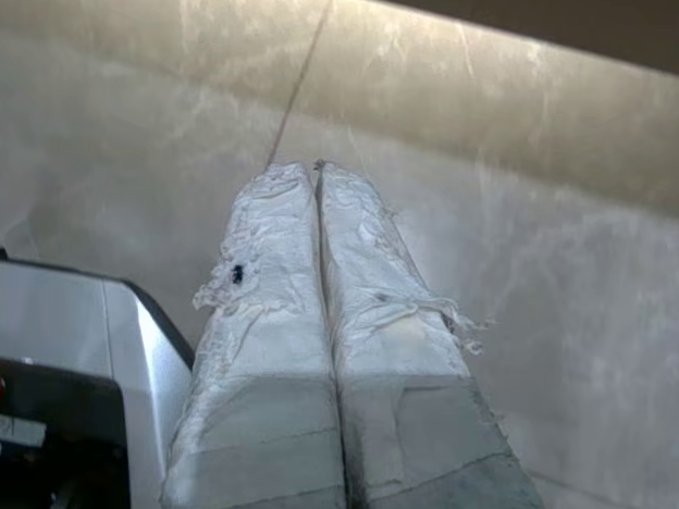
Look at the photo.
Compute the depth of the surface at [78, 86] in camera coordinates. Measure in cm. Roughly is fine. 95 centimetres
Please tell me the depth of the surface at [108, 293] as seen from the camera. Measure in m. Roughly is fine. 0.64 metres
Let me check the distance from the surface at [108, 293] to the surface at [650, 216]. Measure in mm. 649 millimetres
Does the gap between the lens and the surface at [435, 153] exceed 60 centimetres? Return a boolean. True
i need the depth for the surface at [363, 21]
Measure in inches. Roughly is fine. 38 inches
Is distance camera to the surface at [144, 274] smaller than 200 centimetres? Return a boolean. True
